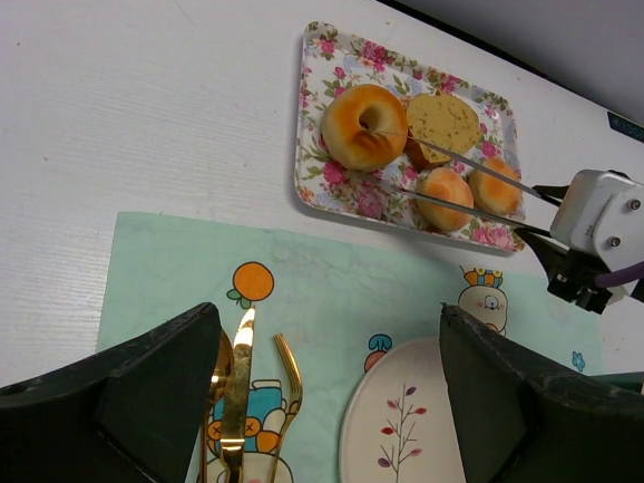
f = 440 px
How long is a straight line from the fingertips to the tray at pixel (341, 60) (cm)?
approximately 40.3 centimetres

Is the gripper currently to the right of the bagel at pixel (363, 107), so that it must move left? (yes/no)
no

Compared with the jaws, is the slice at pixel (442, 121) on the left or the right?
right

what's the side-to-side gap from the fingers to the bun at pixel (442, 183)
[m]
0.105 metres to the right

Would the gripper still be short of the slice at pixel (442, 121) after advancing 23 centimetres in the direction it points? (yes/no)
yes

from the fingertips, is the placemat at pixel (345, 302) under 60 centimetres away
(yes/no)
yes

